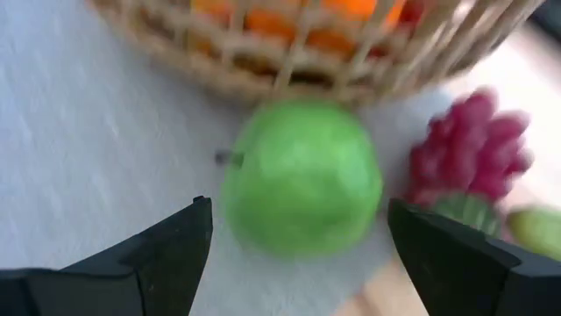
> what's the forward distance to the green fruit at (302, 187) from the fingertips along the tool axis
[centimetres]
~1.8 centimetres.
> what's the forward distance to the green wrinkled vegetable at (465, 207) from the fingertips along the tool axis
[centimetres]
~3.5 centimetres.
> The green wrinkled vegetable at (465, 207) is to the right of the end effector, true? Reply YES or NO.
YES.
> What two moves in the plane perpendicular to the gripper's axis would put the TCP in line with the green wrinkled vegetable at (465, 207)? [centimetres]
Right by 8.7 centimetres; down by 2.0 centimetres.
